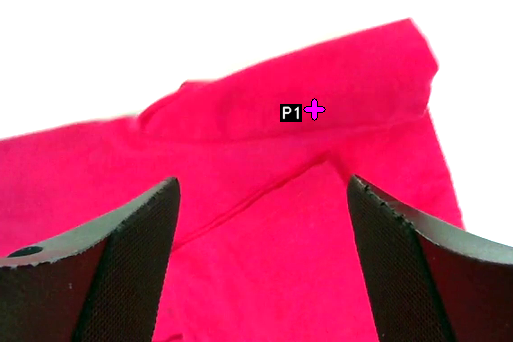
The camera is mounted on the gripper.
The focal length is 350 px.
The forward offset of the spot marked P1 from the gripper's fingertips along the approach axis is 7.7 centimetres.
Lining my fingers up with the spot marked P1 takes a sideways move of 3.2 centimetres right.
